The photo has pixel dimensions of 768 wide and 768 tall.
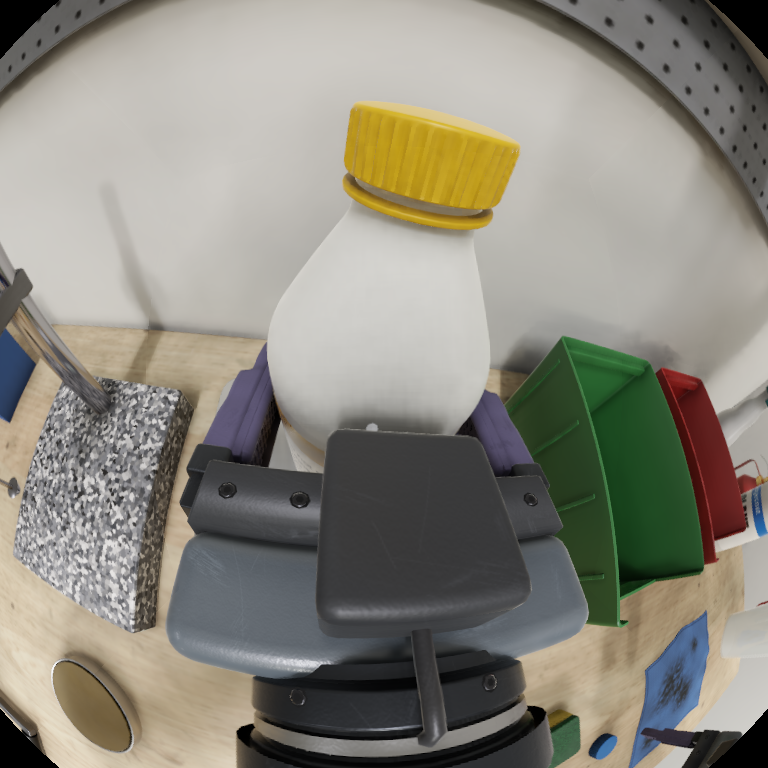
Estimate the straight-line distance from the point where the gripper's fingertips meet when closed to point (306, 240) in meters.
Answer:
0.14

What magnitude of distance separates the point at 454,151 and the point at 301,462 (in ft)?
0.44

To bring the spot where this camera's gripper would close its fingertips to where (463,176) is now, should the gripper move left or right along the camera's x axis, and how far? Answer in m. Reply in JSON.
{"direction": "right", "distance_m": 0.023}

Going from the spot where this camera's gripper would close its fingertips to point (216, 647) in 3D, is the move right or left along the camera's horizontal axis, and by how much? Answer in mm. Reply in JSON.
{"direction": "left", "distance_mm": 21}

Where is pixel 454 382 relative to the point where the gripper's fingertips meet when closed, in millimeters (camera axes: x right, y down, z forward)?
(28, 6, -75)

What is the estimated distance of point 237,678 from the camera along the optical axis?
0.14 m

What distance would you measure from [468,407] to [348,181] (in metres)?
0.07

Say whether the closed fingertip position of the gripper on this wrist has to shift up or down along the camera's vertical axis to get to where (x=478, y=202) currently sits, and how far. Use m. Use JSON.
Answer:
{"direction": "up", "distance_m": 0.030}

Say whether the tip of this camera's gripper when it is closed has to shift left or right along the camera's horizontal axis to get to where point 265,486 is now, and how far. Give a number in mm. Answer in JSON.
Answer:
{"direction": "left", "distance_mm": 20}

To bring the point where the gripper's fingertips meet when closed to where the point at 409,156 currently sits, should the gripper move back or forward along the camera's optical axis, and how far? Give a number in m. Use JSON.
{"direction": "back", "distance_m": 0.115}

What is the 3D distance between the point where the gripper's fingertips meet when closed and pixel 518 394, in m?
0.20

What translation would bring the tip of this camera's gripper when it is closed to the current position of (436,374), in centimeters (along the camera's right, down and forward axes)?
(2.2, 0.4, -8.0)

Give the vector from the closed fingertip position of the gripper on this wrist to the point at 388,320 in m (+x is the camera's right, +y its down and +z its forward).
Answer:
(0.009, -0.008, -0.089)

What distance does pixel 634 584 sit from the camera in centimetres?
18.0

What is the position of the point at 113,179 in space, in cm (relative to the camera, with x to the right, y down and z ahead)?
(-23.3, -17.6, 14.2)

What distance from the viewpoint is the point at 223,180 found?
0.17 m

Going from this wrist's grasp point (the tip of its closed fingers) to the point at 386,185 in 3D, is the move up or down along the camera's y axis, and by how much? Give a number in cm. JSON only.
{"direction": "up", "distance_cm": 3.1}

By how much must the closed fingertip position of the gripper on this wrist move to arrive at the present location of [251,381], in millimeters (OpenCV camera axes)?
(-44, 6, -47)

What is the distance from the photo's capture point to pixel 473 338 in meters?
0.08

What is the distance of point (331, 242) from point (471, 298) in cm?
3.9
